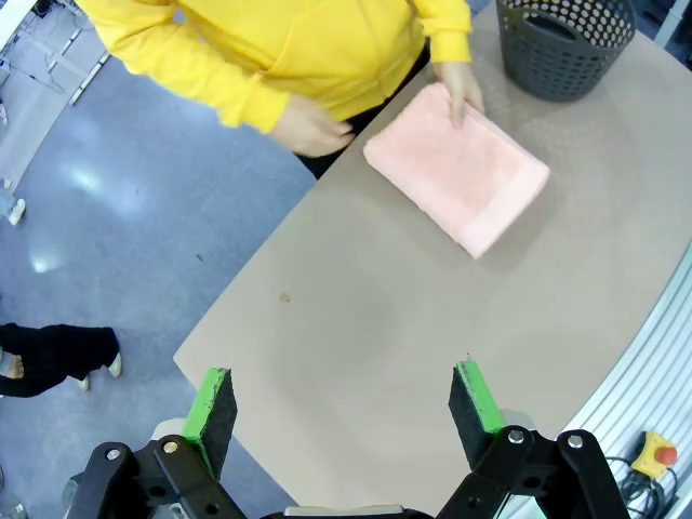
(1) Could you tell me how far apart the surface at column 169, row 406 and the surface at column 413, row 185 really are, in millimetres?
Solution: 1642 mm
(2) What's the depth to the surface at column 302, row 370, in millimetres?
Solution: 649 mm
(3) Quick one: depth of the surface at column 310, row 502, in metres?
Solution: 0.606 m
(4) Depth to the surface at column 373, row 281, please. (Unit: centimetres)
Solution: 64.4 cm
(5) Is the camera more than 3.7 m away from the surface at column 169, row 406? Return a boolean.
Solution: False
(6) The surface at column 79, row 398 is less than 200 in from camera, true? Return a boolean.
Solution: True
